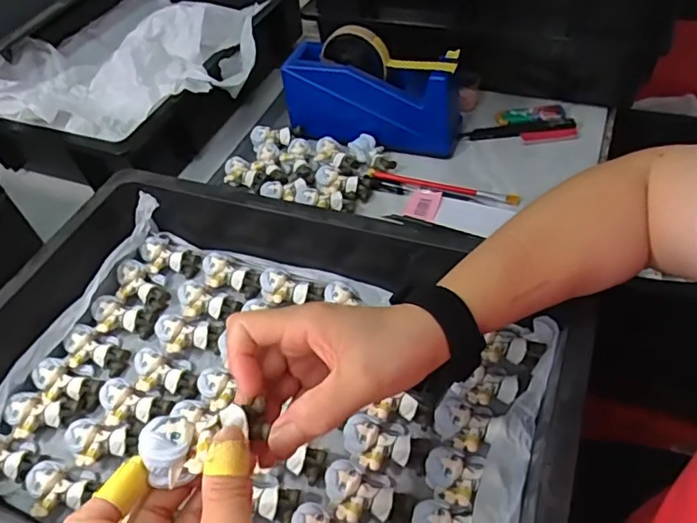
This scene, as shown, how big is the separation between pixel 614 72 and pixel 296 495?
0.537 meters

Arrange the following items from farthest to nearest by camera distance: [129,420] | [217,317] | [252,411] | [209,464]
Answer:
[217,317], [129,420], [252,411], [209,464]

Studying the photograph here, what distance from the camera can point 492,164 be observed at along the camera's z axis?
0.587 metres

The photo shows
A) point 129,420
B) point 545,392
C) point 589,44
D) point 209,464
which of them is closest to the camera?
point 209,464

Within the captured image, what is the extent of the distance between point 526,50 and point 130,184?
0.445 meters

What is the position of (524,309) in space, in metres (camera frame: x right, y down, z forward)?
(0.110, 0.030, 0.339)

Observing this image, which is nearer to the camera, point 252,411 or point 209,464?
point 209,464

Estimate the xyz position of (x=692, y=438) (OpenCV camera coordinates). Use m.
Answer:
(0.414, 0.213, 0.657)

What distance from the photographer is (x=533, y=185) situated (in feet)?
1.859

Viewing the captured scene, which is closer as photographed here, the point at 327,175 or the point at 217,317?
the point at 217,317

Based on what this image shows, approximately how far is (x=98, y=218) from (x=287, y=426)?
0.355m

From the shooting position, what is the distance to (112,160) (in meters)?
0.595

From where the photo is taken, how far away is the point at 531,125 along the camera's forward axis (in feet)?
1.996

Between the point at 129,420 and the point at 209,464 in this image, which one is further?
the point at 129,420

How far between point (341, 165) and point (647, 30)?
33.6cm

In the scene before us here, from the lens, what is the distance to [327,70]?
594 mm

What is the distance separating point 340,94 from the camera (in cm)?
60.8

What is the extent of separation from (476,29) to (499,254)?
35.1 cm

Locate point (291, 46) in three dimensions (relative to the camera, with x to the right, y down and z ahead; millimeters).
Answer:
(-82, -311, 790)

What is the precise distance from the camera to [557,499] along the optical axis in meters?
0.296

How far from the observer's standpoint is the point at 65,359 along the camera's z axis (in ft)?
1.559

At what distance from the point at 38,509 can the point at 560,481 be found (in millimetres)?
355

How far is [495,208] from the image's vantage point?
0.550 meters
